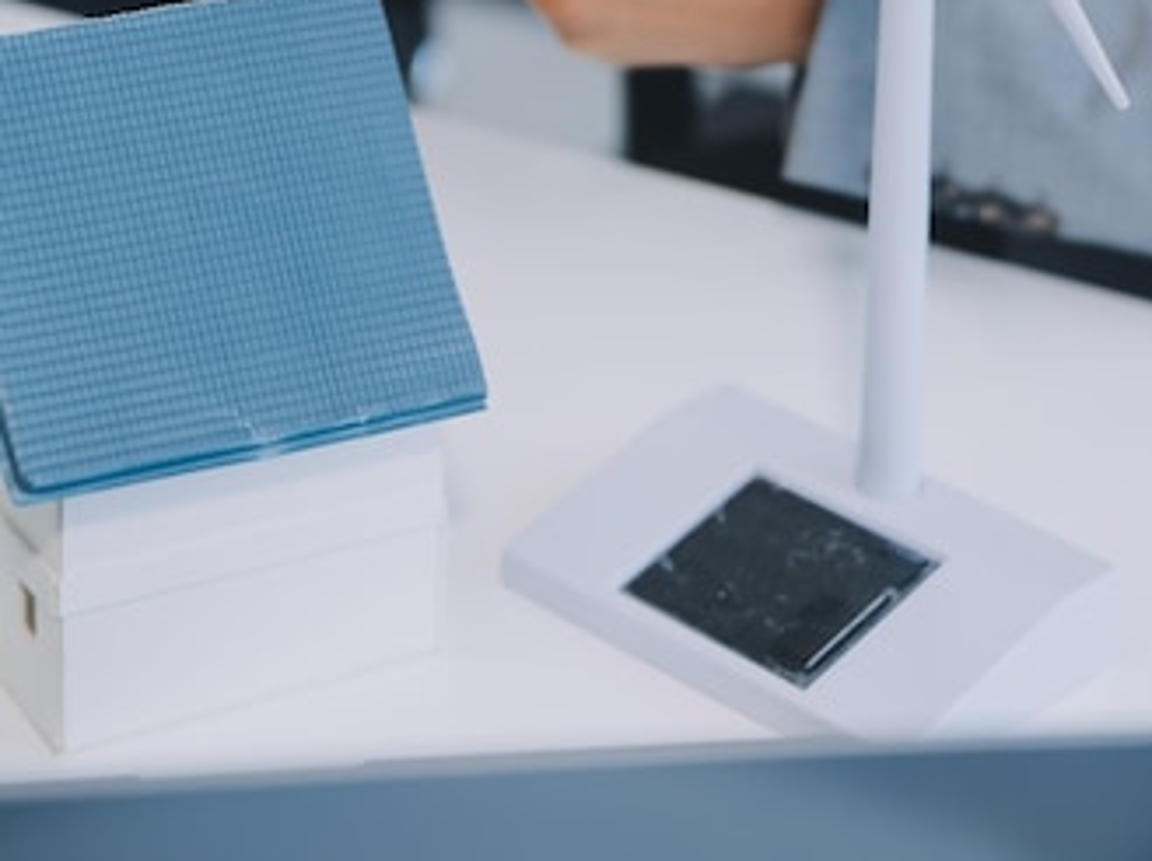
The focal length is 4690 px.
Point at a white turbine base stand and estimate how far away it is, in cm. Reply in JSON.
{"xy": [908, 649], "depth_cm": 110.6}
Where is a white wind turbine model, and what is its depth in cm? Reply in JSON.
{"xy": [758, 477], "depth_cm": 115.9}
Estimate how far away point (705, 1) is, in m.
1.326
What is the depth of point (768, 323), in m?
1.263
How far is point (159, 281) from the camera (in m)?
1.064
